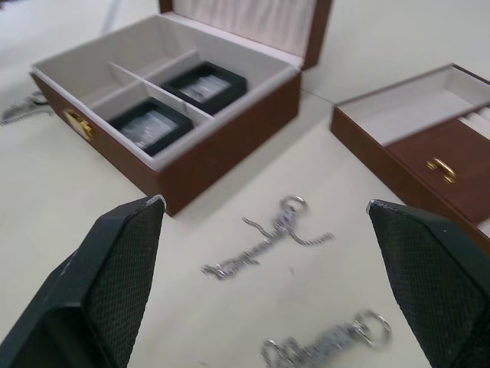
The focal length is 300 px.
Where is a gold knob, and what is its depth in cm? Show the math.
Pixel: (436, 164)
Endpoints: (430, 160), (455, 180)
Size in pixels = √((455 - 430)² + (180 - 160)²) = 32 px
Real size ≈ 2.2 cm
Distance from the camera = focal length · real size / size in pixels = 300 · 2.2 / 32 = 20.6 cm
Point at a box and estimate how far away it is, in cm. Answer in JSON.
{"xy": [264, 41], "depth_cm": 30.7}
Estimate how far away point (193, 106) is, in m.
0.298
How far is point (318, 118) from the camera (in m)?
0.308
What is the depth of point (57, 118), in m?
0.337
